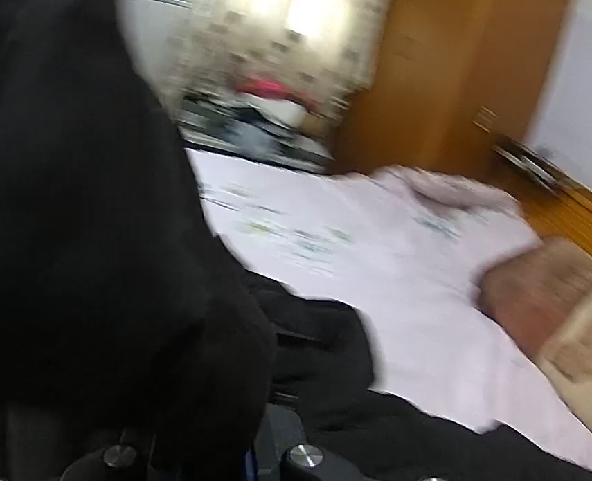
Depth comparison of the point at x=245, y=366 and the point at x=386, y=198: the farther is the point at x=386, y=198.
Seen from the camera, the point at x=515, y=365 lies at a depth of 30.1 in.
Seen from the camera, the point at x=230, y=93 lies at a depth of 69.3 in.
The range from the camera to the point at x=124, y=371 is 2.6 in.
